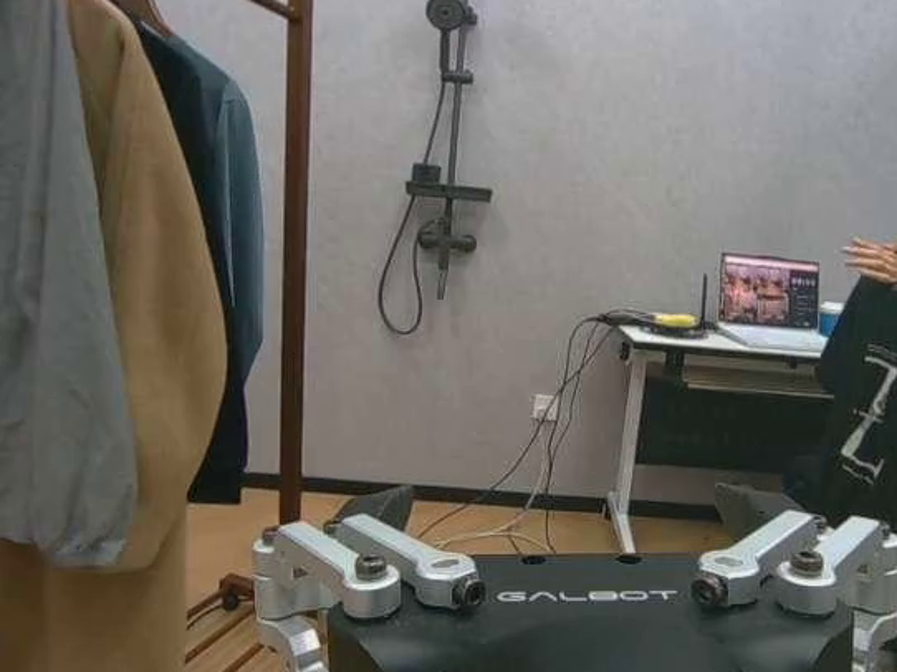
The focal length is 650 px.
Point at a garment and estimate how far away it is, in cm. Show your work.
Pixel: (68, 454)
Edges: (68, 30), (68, 565)
Apparent size = 565 − 30 = 535 px
Physical size ≈ 55.0 cm
Depth = focal length × physical size ÷ apparent size = 650 × 55.0 ÷ 535 = 66.8 cm
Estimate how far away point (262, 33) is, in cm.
208.7
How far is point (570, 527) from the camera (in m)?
2.27
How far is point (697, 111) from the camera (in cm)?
218.3
